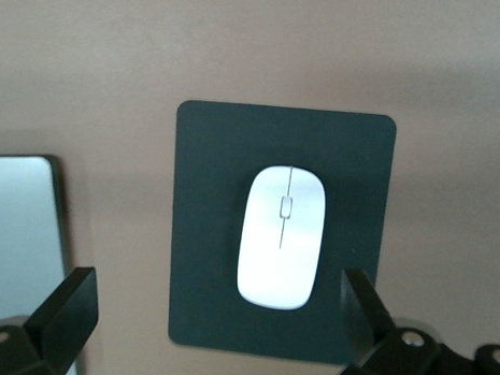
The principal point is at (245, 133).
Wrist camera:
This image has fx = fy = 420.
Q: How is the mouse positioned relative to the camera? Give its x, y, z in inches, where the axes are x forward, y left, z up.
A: 11.8, -1.2, -1.9
